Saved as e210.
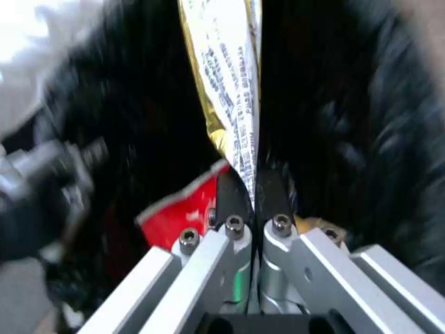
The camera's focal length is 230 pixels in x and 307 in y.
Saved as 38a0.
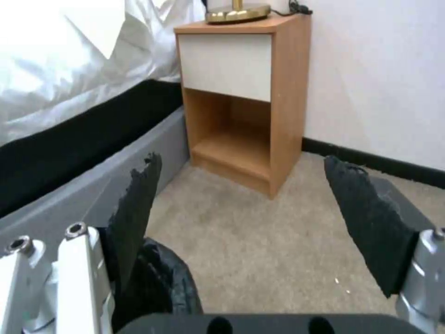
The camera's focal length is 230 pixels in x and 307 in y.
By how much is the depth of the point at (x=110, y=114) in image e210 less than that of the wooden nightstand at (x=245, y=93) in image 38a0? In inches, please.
21.0

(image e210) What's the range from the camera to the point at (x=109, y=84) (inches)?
7.5

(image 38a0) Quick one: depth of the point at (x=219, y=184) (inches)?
35.9

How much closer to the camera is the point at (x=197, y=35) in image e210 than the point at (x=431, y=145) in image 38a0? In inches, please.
25.0

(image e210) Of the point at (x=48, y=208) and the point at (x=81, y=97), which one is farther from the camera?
point at (x=81, y=97)

